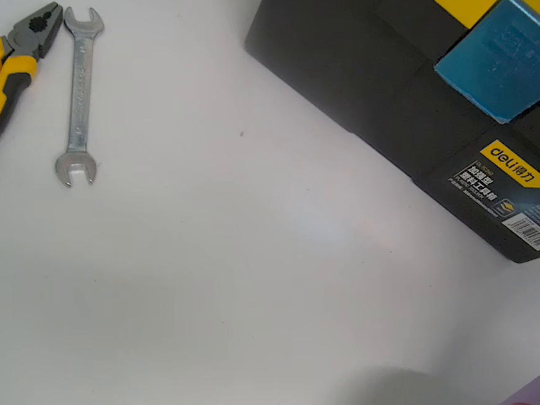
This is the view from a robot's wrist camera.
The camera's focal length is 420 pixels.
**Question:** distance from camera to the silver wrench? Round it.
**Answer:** Approx. 28 centimeters.

